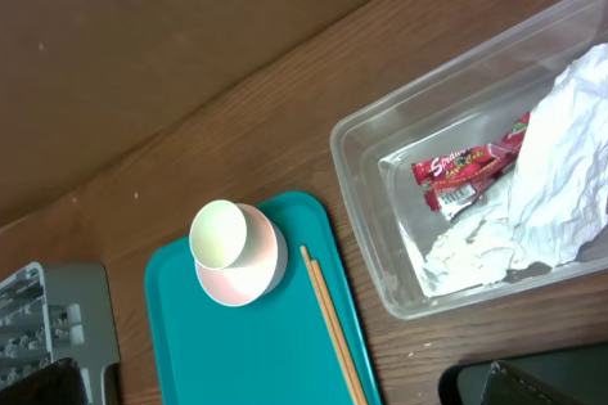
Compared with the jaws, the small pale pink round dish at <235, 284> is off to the left.
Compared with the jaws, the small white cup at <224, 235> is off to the left.
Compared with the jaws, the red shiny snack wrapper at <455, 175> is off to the right.
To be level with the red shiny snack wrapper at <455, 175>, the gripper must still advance 30 centimeters.
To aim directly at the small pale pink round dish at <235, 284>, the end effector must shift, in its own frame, down.
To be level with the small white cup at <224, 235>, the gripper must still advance 34 centimeters.
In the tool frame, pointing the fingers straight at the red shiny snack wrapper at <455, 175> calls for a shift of 16 centimeters to the right and 4 centimeters down.
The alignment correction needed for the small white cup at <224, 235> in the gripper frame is 7 centimeters to the left and 12 centimeters down.
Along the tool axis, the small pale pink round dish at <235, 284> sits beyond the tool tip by 34 centimeters.
